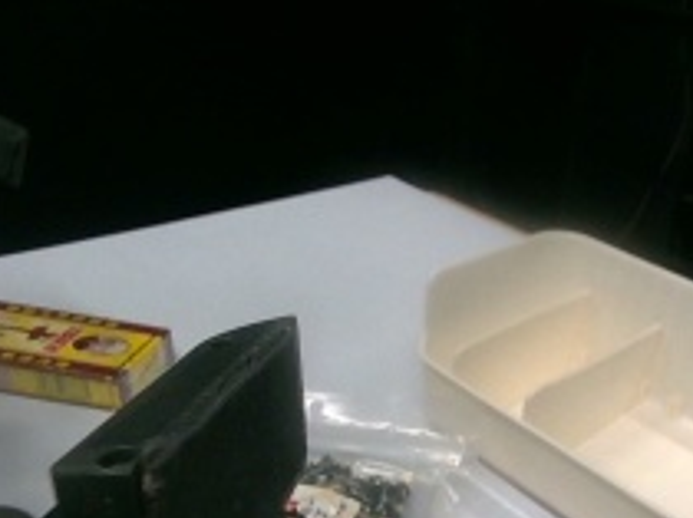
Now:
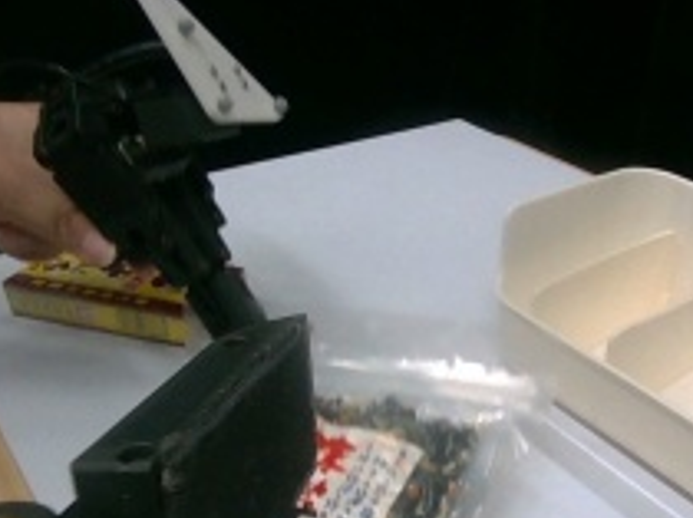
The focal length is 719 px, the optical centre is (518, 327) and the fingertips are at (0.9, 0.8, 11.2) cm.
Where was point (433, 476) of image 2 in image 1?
out of view
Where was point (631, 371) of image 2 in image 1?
[547, 427]
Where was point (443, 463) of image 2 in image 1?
[379, 515]
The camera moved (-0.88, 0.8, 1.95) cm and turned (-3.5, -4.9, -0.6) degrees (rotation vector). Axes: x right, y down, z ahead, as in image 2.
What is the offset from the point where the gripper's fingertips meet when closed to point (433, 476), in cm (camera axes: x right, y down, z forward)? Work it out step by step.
In image 1: out of view, so can't triangulate
Estimated depth ≈ 31.1 cm
Right of the camera = (x - centre x) × depth / focal length = (433 - 518) × 31.1 / 719 = -3.7 cm
Down from the camera = (y - centre y) × depth / focal length = (476 - 327) × 31.1 / 719 = 6.4 cm
Offset = (right, down, depth) - fingertips = (-3.7, 6.4, 31.1) - (0.9, 0.8, 11.2) = (-4.6, 5.6, 19.9) cm
Would closing now pinch that exact spot? no
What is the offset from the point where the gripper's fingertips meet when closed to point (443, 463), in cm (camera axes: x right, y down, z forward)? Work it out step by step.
In image 1: (379, 515)
Lens distortion: small
Without the rotation = (379, 515) rotated by (3.5, 4.9, 0.6) degrees = (442, 466)
Parallax in y = 466 - 463 = 3 px, too small to triangulate
Estimated depth ≈ 32.1 cm
Right of the camera = (x - centre x) × depth / focal length = (443 - 518) × 32.1 / 719 = -3.3 cm
Down from the camera = (y - centre y) × depth / focal length = (463 - 327) × 32.1 / 719 = 6.1 cm
Offset = (right, down, depth) - fingertips = (-3.3, 6.1, 32.1) - (0.9, 0.8, 11.2) = (-4.2, 5.3, 20.9) cm
Would closing now pinch that exact spot? no
